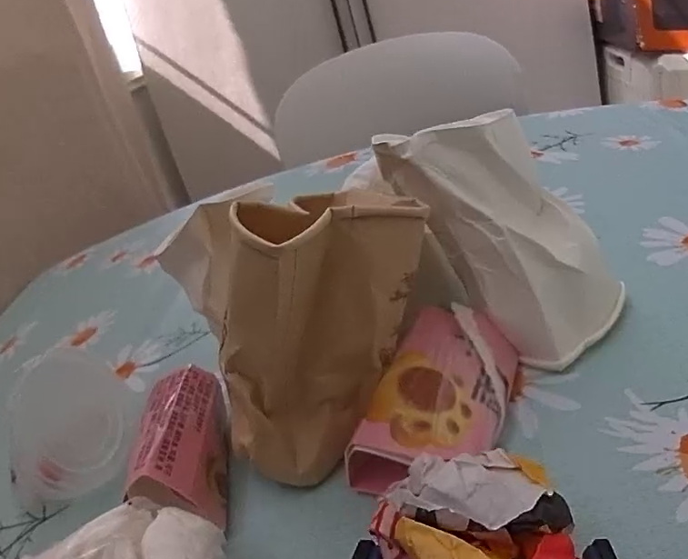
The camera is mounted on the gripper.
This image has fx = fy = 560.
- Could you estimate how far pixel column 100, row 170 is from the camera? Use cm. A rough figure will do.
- Approx. 79 centimetres
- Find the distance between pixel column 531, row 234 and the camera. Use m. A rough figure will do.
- Approx. 0.17 metres
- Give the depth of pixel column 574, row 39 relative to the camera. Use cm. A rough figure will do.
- Approx. 110 centimetres
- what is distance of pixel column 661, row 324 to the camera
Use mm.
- Approx. 183 millimetres
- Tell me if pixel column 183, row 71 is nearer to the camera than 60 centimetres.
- No
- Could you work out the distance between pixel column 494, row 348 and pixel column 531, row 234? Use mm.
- Approx. 39 millimetres
